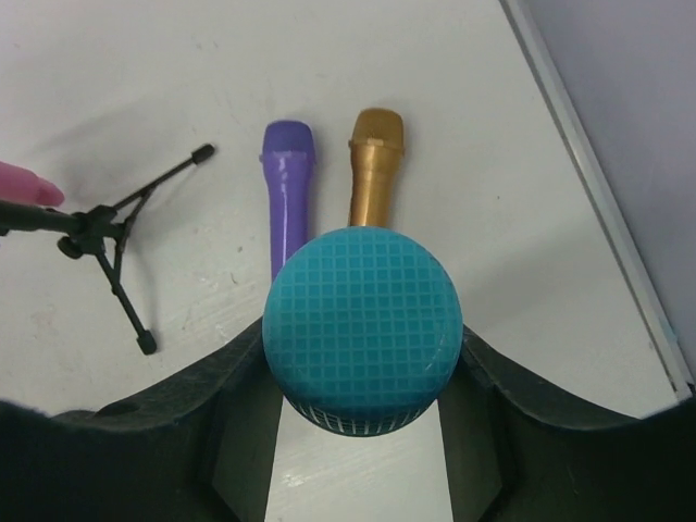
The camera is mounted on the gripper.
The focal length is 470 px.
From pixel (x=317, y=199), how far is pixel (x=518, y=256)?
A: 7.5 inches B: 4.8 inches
A
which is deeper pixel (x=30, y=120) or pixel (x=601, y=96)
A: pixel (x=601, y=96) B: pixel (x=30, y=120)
B
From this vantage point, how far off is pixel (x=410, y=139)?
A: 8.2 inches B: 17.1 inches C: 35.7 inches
B
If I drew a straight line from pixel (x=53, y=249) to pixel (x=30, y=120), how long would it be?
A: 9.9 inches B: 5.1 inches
B
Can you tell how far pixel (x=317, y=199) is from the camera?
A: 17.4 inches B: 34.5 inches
A
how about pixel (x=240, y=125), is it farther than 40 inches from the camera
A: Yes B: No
B
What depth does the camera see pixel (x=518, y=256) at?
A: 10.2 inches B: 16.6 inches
B
